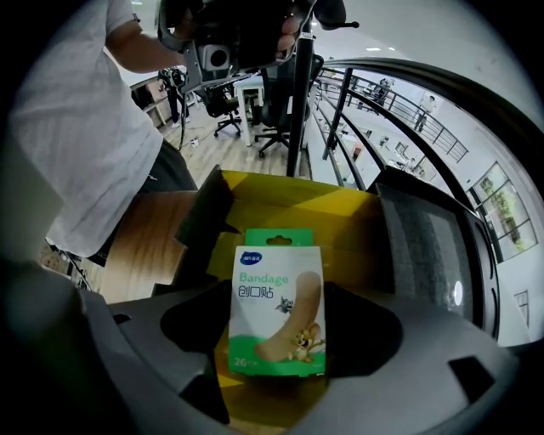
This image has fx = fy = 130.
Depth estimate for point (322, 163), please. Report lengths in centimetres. 103.1 cm.
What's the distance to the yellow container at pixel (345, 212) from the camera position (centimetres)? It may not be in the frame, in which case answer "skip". Roughly 13.2 cm.
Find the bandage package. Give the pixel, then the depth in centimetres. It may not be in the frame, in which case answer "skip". (278, 305), 7.4 cm
